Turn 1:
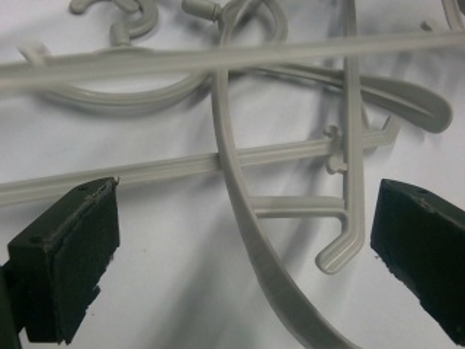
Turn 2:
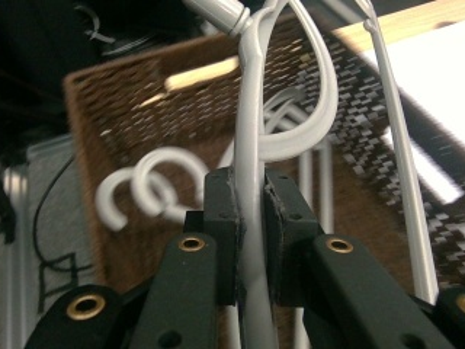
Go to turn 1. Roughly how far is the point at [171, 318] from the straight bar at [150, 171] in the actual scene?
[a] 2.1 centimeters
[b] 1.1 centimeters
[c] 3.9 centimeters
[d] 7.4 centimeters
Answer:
[d]
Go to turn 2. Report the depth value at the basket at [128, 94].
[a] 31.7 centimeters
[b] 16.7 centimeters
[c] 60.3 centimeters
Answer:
[a]
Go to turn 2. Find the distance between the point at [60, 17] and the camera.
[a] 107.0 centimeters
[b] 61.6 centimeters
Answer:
[a]
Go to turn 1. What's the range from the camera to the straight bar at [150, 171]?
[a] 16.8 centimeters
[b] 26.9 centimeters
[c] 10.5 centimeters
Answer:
[a]
